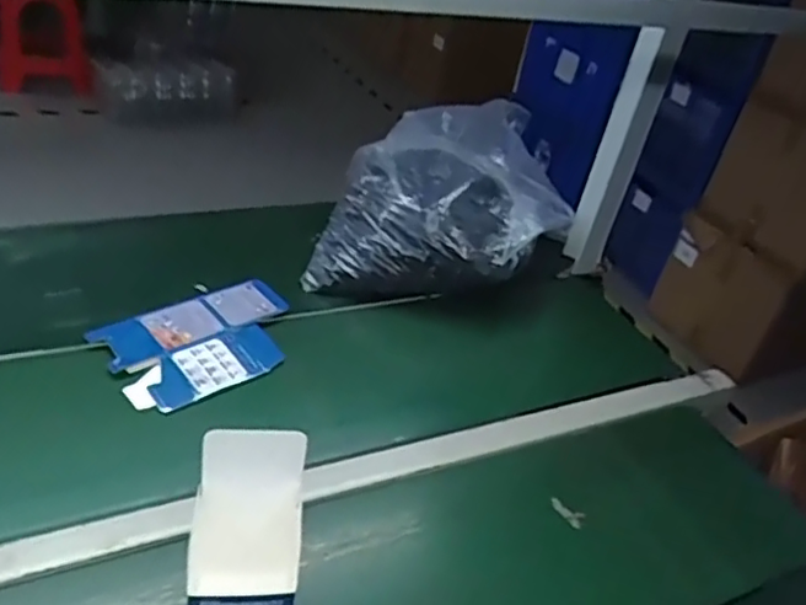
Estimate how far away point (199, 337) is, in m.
0.905
